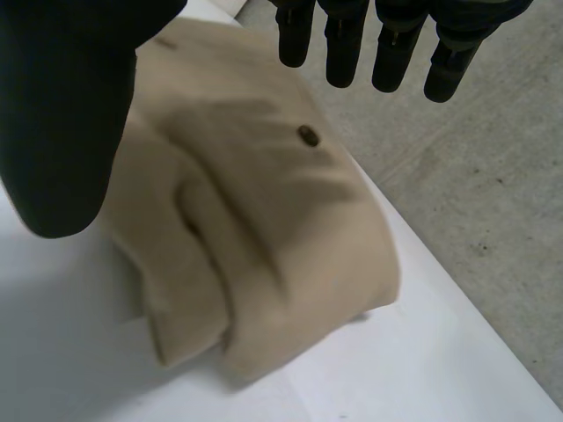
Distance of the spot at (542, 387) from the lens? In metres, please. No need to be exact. roughly 0.56 metres
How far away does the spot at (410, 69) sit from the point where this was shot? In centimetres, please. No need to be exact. roughly 67 centimetres
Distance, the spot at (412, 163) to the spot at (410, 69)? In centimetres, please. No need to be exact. roughly 18 centimetres
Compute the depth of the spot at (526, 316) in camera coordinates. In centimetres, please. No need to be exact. roughly 57 centimetres
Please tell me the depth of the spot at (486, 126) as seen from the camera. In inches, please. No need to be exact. roughly 24 inches
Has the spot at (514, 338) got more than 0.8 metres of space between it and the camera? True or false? false
